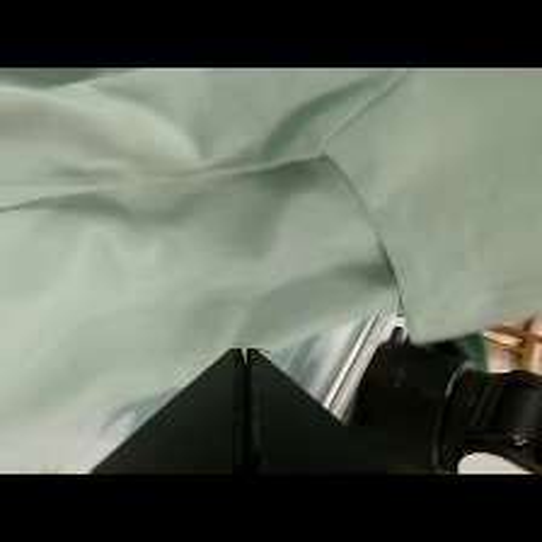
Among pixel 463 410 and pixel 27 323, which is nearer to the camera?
pixel 27 323

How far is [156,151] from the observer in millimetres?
275

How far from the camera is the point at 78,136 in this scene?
0.24m

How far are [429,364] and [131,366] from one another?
283mm

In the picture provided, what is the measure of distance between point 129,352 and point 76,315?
1.53 inches

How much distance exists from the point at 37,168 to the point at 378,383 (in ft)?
1.15

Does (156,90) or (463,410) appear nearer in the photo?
(156,90)

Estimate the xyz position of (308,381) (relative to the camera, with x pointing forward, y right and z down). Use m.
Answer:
(0.439, 0.042, 0.076)

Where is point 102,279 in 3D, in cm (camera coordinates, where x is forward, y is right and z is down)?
(26.3, -6.8, 0.0)

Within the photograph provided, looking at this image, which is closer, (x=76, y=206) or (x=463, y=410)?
(x=76, y=206)

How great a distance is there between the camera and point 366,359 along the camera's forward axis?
0.51 meters

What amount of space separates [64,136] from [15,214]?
3.7 centimetres

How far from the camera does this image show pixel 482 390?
45.0cm

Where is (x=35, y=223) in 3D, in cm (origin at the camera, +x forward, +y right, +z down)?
(23.2, -8.7, -2.3)

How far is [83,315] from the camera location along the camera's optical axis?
0.846 feet

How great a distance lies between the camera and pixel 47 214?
0.774 ft

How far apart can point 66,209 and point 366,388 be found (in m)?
0.33

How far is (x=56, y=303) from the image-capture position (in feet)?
0.81

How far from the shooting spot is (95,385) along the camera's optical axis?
27.1cm

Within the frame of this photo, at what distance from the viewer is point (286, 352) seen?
1.334 ft

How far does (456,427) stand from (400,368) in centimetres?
6.4
